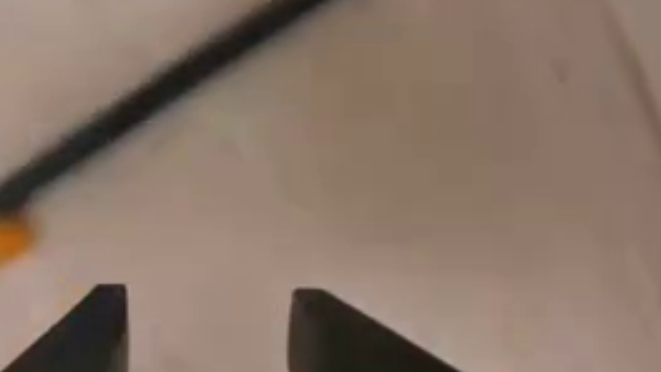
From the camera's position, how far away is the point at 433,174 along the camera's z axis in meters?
0.125

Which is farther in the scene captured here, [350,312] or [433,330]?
[433,330]

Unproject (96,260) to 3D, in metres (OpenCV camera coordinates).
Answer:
(-0.038, 0.012, 0.130)

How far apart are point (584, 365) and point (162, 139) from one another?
0.072m

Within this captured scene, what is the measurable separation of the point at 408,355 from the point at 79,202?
0.214ft

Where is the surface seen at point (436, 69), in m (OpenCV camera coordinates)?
(0.014, -0.016, 0.120)

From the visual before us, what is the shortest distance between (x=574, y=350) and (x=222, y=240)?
55 millimetres

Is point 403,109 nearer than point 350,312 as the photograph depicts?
No

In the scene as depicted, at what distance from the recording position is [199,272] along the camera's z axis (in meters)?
0.130

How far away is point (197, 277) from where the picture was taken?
130mm

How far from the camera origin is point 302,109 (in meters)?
0.122

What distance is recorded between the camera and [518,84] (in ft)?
0.396

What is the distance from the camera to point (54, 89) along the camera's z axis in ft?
0.399

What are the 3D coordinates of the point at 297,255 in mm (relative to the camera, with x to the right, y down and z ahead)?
(-6, 11, 129)

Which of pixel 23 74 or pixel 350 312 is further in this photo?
pixel 23 74

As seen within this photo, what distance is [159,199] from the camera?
0.127m

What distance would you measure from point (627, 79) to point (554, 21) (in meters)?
0.012

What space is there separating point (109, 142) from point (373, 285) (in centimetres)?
4.6

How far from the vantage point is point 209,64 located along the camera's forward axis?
0.119m

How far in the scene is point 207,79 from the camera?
0.396 feet

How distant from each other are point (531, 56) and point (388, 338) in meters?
0.049
